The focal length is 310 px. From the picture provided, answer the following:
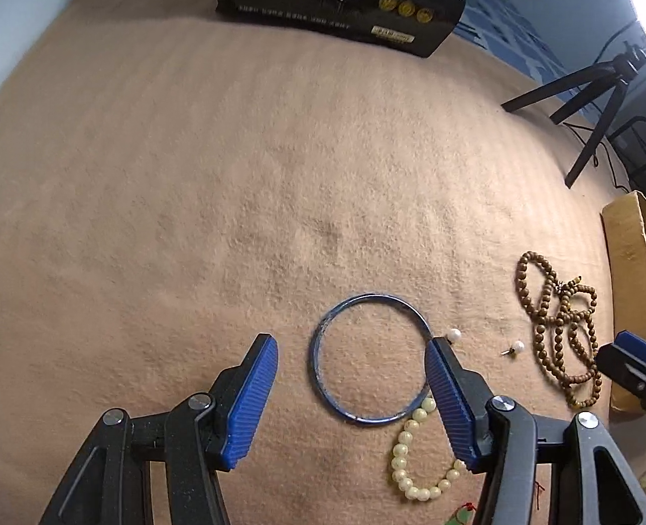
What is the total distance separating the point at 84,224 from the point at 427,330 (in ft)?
0.672

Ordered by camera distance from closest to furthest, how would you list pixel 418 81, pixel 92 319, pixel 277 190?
pixel 92 319 < pixel 277 190 < pixel 418 81

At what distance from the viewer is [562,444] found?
54 millimetres

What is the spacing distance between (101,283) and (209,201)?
0.243 feet

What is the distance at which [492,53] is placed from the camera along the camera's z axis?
37.5cm

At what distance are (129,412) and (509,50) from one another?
2.395ft

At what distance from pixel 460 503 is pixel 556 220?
0.848 feet

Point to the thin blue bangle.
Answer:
[371, 356]

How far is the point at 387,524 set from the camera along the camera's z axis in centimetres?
11.9

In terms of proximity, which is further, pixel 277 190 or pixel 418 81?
pixel 418 81

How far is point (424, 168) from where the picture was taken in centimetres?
20.6

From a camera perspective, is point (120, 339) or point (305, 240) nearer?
point (120, 339)

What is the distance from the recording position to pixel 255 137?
18.0 centimetres

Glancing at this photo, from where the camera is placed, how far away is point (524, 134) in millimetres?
273

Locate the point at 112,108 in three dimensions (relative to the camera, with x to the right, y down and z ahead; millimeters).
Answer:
(-152, -108, 162)

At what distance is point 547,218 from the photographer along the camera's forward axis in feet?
0.753

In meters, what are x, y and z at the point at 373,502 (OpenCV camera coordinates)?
(0.023, 0.125, 0.123)

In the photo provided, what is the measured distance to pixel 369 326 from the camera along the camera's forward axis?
15.6 centimetres
